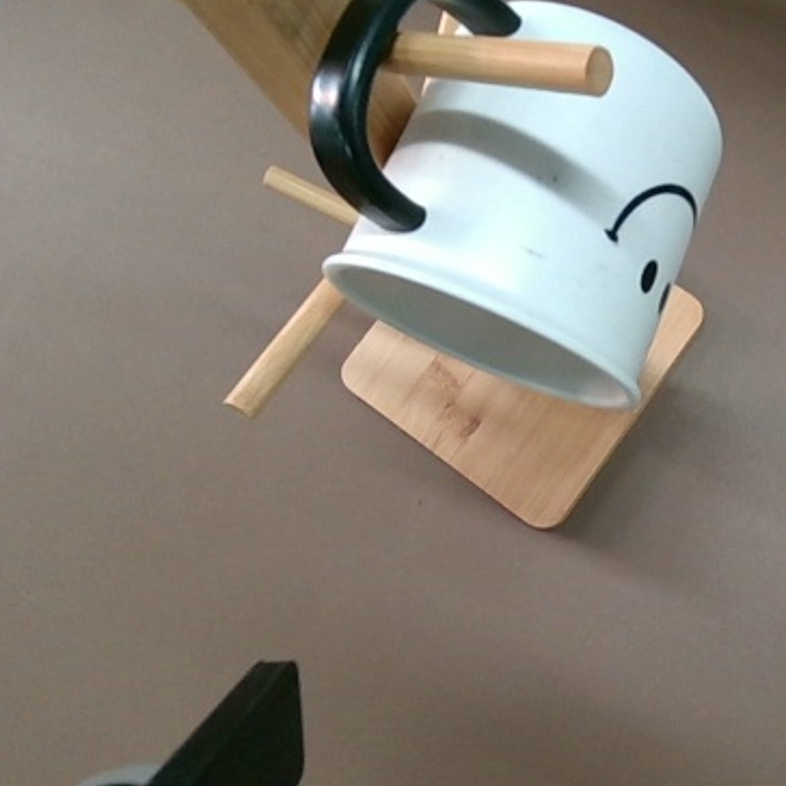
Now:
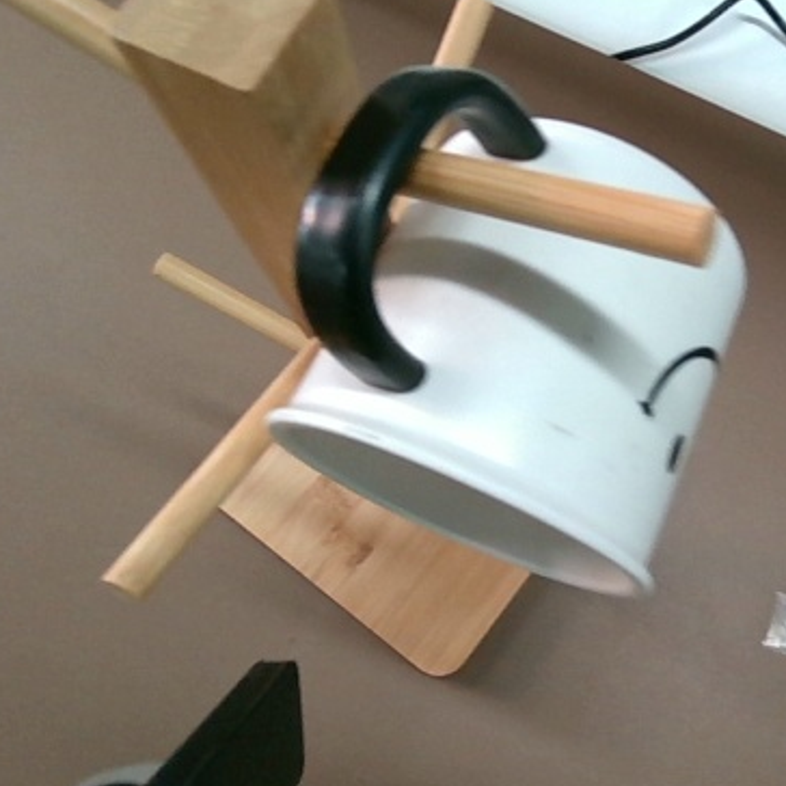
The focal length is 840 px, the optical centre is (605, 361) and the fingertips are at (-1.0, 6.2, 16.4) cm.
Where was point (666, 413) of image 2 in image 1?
[635, 240]
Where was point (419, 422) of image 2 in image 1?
[426, 253]
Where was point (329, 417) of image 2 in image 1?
[363, 257]
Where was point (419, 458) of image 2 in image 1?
[427, 282]
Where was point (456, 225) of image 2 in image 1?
[452, 97]
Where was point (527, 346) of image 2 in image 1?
[503, 188]
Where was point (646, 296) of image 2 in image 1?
[606, 141]
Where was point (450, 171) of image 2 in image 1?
[416, 46]
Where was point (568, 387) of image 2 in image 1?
[538, 218]
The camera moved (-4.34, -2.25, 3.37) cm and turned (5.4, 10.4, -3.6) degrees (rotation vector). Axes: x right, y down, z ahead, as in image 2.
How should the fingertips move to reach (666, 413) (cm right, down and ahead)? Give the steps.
In image 1: (635, 240)
Lens distortion: small
Corrected for the turn = (635, 240) rotated by (-5.4, -10.4, 3.6) degrees = (487, 317)
Disparity in x = 487 - 666 = -179 px
Pixels from centre = 487 - 605 = -118 px
Depth = (focal length · move right - pixels from centre · move ahead) / disparity = (840 · (-4.34) - (-118) · 3.37) / (-179) = (-3645.6 - (-397.66)) / (-179) = -3247.94 / (-179) = 18.1 cm
Right of the camera = (x - centre x) · depth / focal length = (666 - 605) · 18.1 / 840 = 1.3 cm
Down from the camera = (y - centre y) · depth / focal length = (413 - 361) · 18.1 / 840 = 1.1 cm
Offset = (right, down, depth) - fingertips = (1.3, 1.1, 18.1) - (-1.0, 6.2, 16.4) = (2.3, -5.1, 1.7) cm
Would closing now pinch that exact spot? no
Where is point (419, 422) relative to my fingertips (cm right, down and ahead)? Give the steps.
In image 1: (426, 253)
Lens distortion: small
Corrected for the turn = (426, 253) rotated by (-5.4, -10.4, 3.6) degrees = (266, 313)
Disparity in x = 266 - 419 = -153 px
Pixels from centre = 266 - 605 = -339 px
Depth = (focal length · move right - pixels from centre · move ahead) / disparity = (840 · (-4.34) - (-339) · 3.37) / (-153) = (-3645.6 - (-1142.43)) / (-153) = -2503.17 / (-153) = 16.4 cm
Right of the camera = (x - centre x) · depth / focal length = (419 - 605) · 16.4 / 840 = -3.6 cm
Down from the camera = (y - centre y) · depth / focal length = (422 - 361) · 16.4 / 840 = 1.2 cm
Offset = (right, down, depth) - fingertips = (-3.6, 1.2, 16.4) - (-1.0, 6.2, 16.4) = (-2.6, -5.0, 0.0) cm
Would closing now pinch that exact spot? no
